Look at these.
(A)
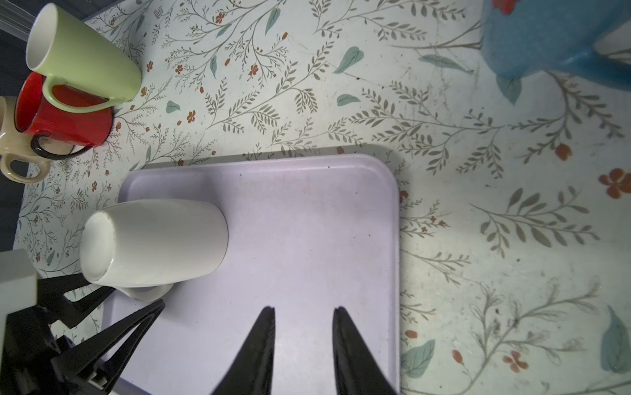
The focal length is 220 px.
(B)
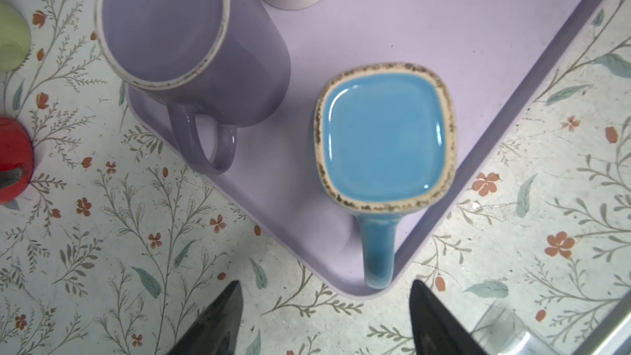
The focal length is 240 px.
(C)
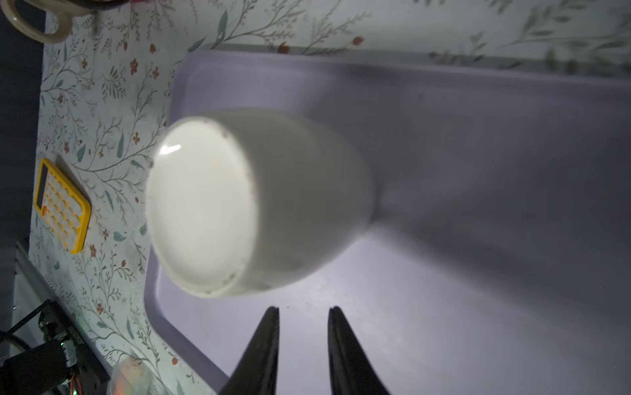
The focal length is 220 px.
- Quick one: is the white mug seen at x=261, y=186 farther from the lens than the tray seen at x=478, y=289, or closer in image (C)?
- closer
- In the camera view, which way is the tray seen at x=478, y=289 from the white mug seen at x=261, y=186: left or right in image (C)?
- right
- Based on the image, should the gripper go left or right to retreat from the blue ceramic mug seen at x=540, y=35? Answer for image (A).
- left
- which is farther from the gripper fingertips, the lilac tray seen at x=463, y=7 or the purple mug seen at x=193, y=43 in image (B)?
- the lilac tray
